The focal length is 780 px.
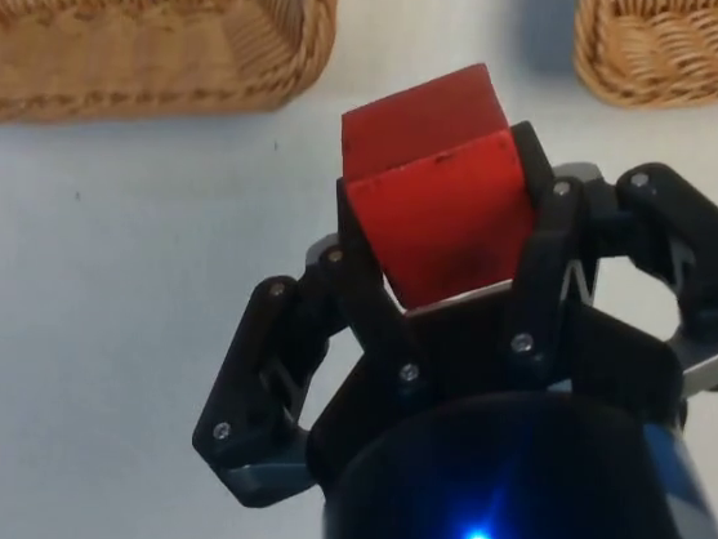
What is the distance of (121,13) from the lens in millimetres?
381

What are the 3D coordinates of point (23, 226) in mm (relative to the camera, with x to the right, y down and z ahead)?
(-190, -24, 447)

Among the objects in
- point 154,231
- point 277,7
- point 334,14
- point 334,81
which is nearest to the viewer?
point 334,14

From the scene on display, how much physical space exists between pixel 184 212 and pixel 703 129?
0.296 metres

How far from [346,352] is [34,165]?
217 millimetres

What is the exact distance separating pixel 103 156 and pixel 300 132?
10.8 centimetres

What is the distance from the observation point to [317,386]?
52.3 centimetres

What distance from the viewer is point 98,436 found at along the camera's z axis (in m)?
0.528

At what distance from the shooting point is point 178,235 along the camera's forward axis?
457 mm

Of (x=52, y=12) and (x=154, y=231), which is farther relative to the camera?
(x=154, y=231)

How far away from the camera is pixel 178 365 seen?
50.3 cm

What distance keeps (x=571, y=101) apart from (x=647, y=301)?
0.149 m

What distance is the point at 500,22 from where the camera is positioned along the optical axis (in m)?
0.409

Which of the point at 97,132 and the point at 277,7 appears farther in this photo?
the point at 97,132

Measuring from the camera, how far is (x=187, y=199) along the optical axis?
0.445m

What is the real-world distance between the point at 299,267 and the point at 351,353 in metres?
0.075

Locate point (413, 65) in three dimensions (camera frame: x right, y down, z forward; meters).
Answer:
(0.028, -0.107, 0.417)

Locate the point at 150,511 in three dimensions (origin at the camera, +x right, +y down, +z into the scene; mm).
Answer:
(-152, 176, 567)

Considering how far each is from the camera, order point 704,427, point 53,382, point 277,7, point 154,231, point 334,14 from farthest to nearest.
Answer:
point 704,427 > point 53,382 > point 154,231 > point 277,7 > point 334,14

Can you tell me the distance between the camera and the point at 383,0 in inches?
15.73

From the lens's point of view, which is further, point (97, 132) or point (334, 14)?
point (97, 132)

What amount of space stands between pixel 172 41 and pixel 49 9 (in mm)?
60

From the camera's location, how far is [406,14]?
0.404 m
